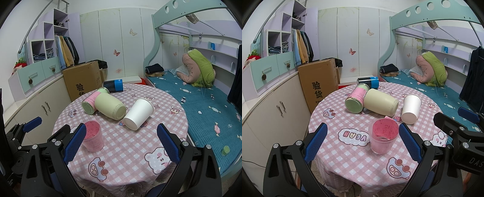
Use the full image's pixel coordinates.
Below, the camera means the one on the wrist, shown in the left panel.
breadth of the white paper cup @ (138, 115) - 59 mm
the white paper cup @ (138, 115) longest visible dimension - 105 mm
